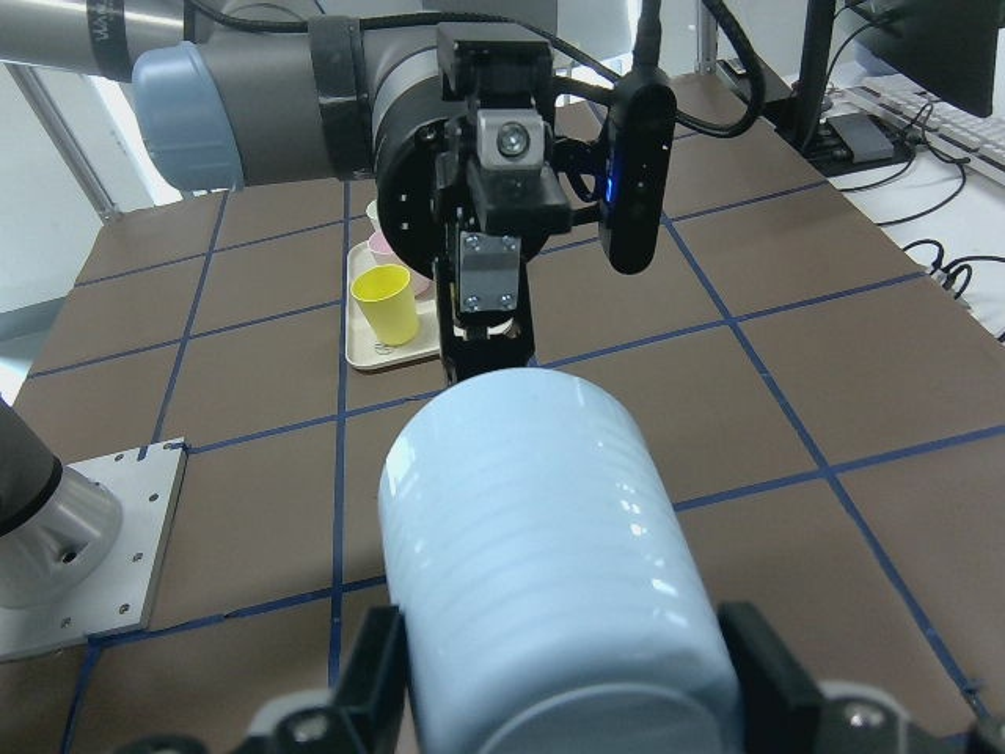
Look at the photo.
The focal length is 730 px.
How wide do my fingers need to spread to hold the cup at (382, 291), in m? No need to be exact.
Roughly 0.06 m.
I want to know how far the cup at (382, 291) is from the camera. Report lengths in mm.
About 937 mm from the camera.
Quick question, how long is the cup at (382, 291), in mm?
Roughly 101 mm.
